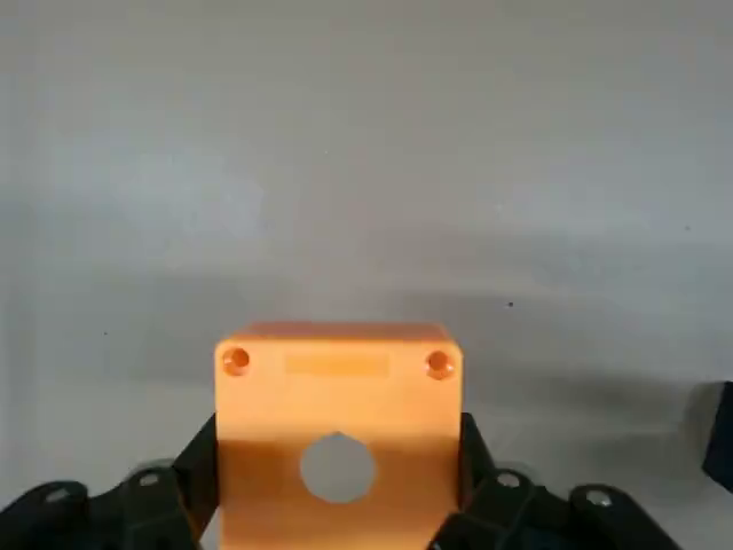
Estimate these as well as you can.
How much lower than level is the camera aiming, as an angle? 84 degrees
